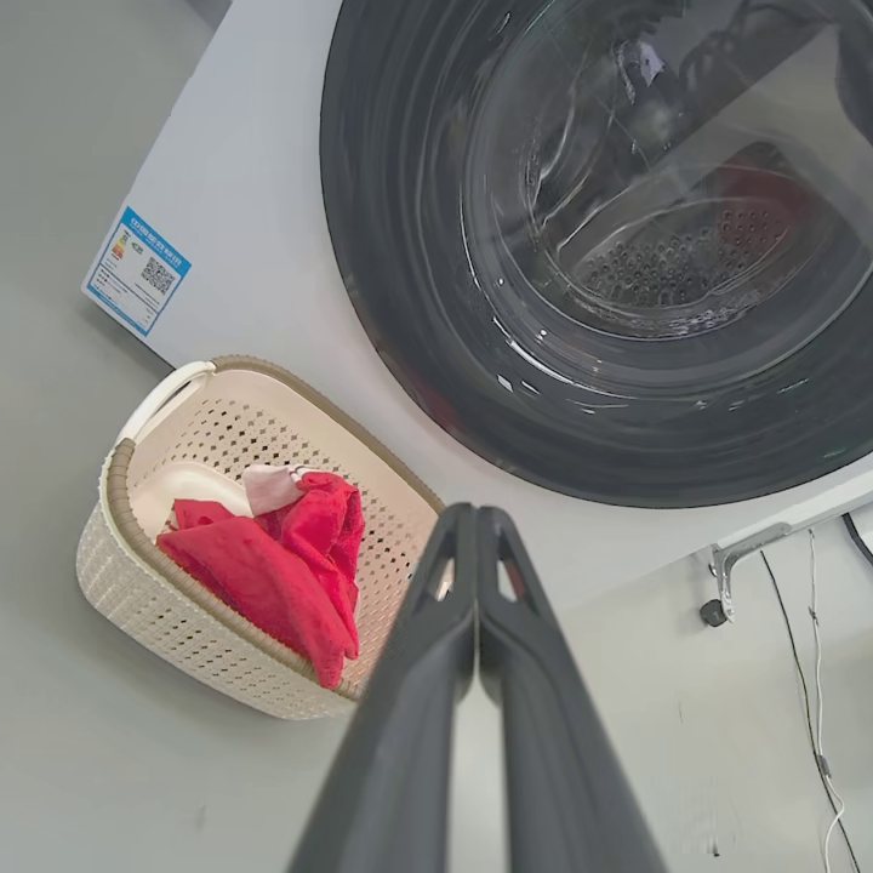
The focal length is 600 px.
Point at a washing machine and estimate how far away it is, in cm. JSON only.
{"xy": [697, 256], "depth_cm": 44.8}
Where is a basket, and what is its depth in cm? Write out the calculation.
Position in the image: (228, 416)
Opposite edges: (186, 672), (323, 397)
Size in pixels = sqrt((323 - 186)**2 + (672 - 397)**2) = 307 px
Actual size ~ 23.1 cm
Distance from the camera = focal length * actual size / size in pixels = 600 * 23.1 / 307 = 45.1 cm
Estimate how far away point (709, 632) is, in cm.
121.4
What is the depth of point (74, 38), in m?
0.749
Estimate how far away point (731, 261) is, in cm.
44.3
